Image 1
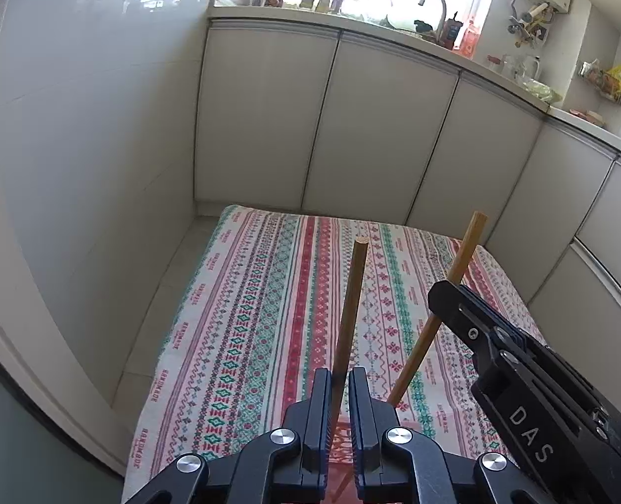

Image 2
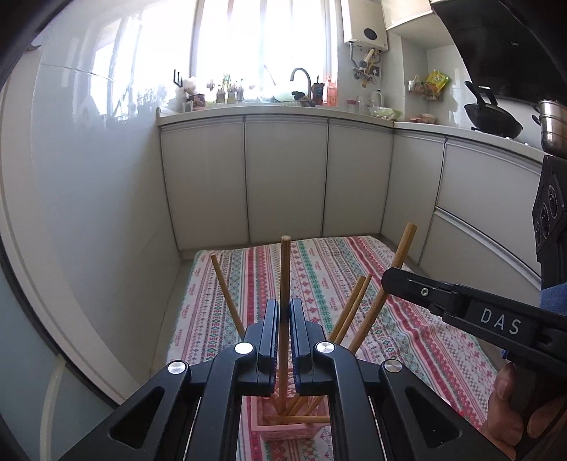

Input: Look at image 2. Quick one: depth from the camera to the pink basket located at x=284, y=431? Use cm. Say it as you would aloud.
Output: Sixteen centimetres.
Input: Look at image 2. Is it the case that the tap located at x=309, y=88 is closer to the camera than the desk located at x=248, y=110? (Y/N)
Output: N.
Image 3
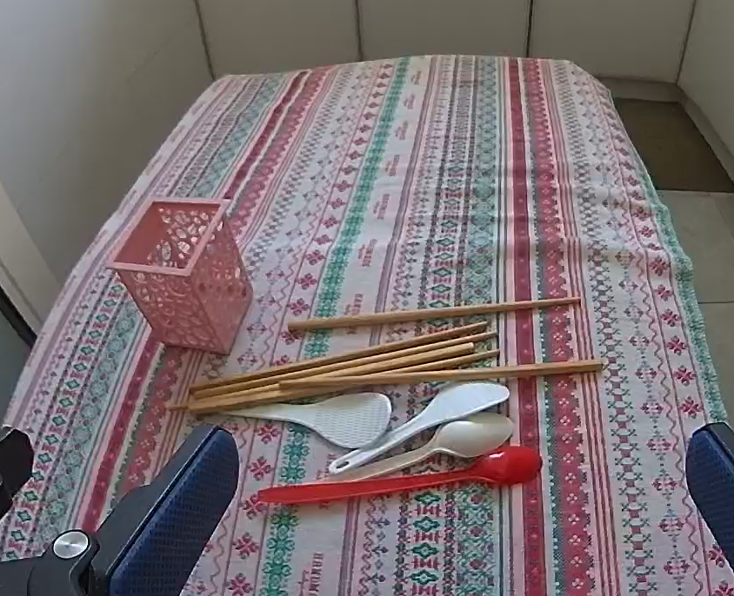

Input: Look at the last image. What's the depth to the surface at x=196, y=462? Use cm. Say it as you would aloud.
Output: Ten centimetres.
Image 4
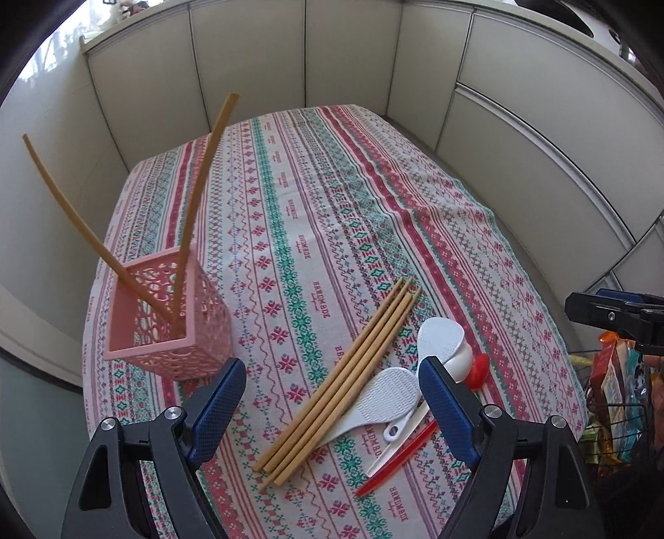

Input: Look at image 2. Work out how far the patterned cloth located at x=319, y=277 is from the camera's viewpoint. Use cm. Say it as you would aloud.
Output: Fifty-three centimetres.
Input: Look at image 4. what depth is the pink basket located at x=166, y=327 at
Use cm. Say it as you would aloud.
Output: Twenty-one centimetres.
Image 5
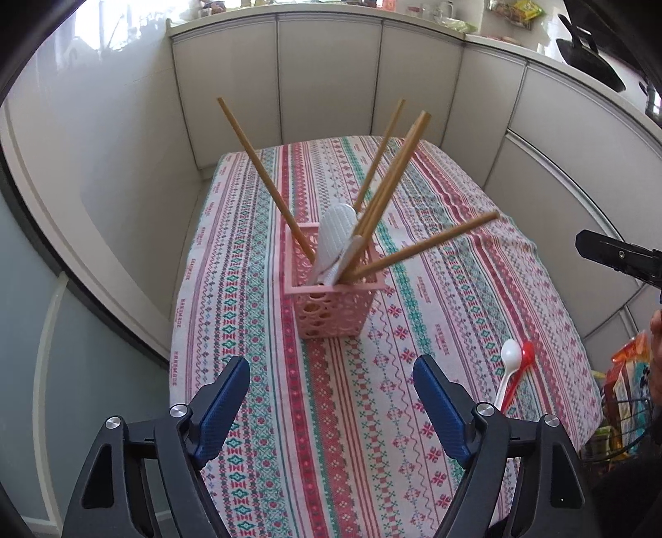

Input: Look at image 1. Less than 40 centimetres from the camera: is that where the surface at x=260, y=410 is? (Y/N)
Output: Y.
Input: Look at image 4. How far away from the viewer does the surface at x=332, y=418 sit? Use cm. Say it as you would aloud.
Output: Twenty centimetres.
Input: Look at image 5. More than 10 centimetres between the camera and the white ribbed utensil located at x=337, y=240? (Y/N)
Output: Y.
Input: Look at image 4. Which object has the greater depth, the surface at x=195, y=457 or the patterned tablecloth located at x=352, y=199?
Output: The patterned tablecloth located at x=352, y=199.
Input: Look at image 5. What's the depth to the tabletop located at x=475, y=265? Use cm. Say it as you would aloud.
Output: Thirty-five centimetres.
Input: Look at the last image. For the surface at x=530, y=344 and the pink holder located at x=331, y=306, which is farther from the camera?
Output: The surface at x=530, y=344.
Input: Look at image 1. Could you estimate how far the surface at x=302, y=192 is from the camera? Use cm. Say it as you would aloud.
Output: One hundred eight centimetres.
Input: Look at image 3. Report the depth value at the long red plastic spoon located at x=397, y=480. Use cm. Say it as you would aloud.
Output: Thirty-four centimetres.
